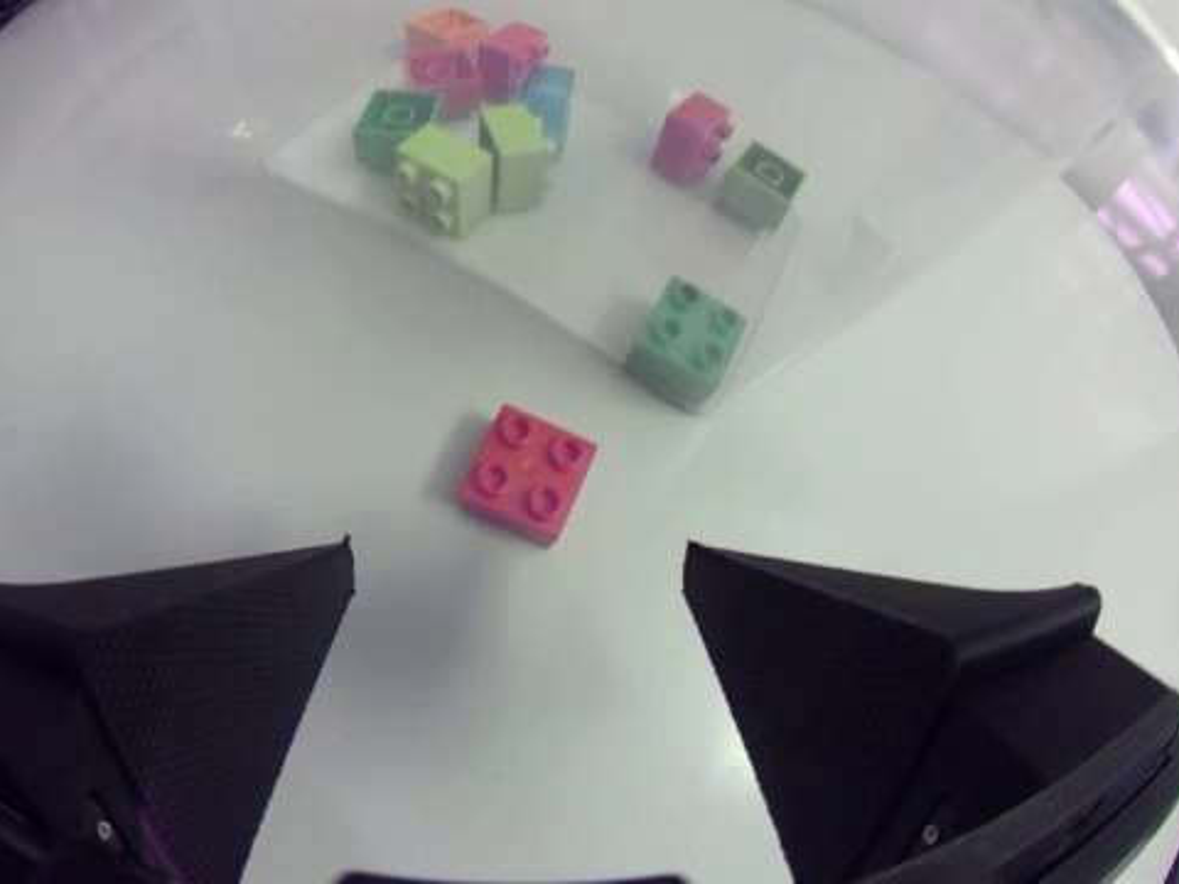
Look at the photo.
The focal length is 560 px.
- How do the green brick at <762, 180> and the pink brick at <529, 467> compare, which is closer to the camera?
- The green brick is nearer the lens.
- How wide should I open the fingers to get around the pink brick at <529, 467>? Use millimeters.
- Something like 31 mm.
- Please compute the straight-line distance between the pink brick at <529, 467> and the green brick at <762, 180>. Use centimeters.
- Around 9.9 cm, point to point.
